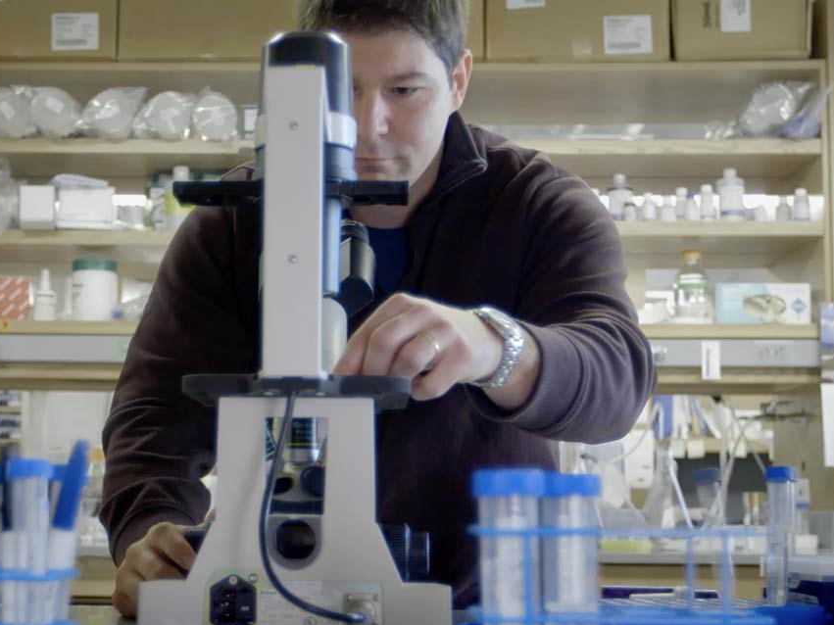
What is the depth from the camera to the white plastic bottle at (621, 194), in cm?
298.6
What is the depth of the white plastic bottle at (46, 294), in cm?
307.6
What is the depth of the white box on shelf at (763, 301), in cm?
298.4
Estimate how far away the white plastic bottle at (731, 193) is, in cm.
297.3
